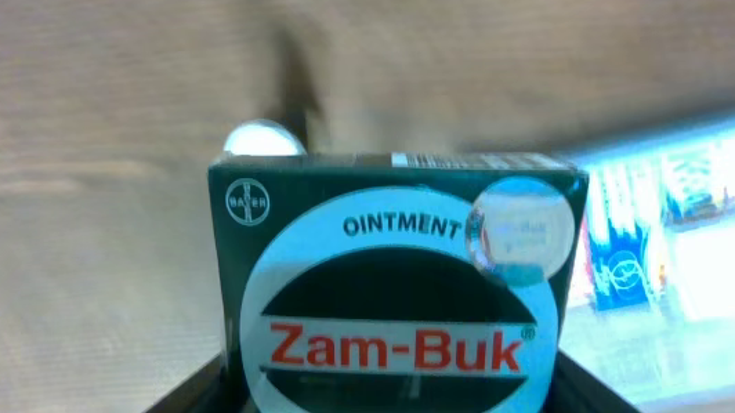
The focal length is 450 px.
1. From where the camera stands, is point (648, 210) or point (241, 319) closer? Return JSON.
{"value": "point (241, 319)"}
2. From where the camera stands, is point (325, 286) or point (644, 84) closer? Return JSON.
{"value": "point (325, 286)"}
3. From where the camera stands, is point (716, 260) or point (444, 198) closer? Return JSON.
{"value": "point (444, 198)"}
4. what is distance of point (170, 373) to the camera
Measure in cm. Return JSON.
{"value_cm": 35.2}
5. For the log: distance between point (716, 260) and point (644, 84) (cm)? Return JSON.
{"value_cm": 13.8}
